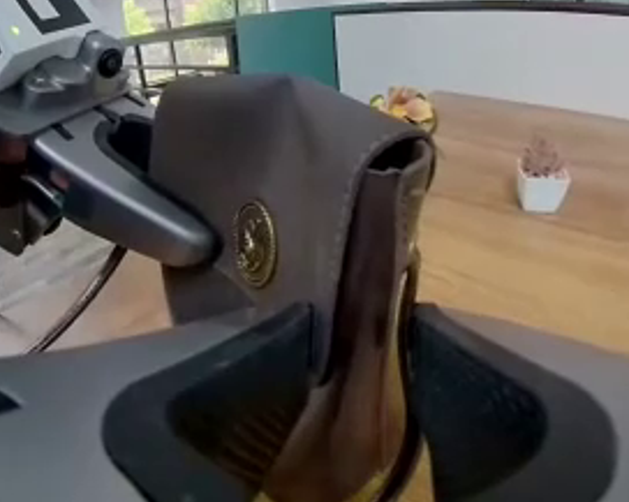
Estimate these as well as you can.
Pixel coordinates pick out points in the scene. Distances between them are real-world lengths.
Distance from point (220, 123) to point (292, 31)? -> 117.9 centimeters
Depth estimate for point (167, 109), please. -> 16.6 centimeters
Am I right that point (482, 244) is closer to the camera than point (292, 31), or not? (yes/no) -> yes
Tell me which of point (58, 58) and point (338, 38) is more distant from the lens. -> point (338, 38)
